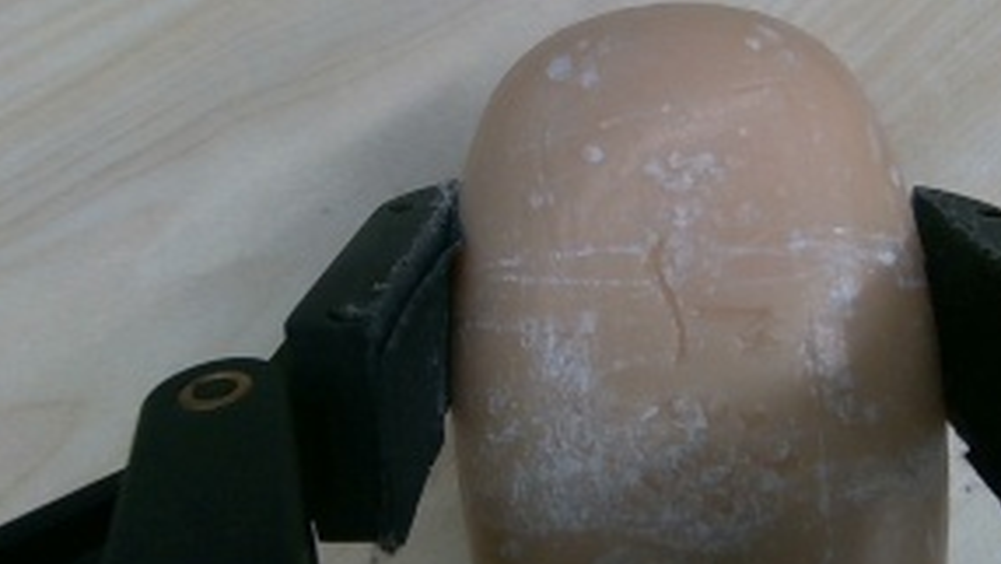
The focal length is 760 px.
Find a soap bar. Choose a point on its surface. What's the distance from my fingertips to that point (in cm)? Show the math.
Where the fingertips would meet: pixel (688, 236), depth ≈ 11.2 cm
Soap bar: pixel (698, 411), depth ≈ 7.3 cm
Ahead = object depth − fingertip depth = 7.3 − 11.2 = -3.9 cm
Right of the fingertips ≈ -0.3 cm
Down from the fingertips ≈ 1.5 cm
Distance = √(ahead² + right² + down²) = √((-3.9)² + (-0.3)² + 1.5²) = 4.2 cm
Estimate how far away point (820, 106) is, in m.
0.086
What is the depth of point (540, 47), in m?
0.092
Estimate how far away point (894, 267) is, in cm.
8.2
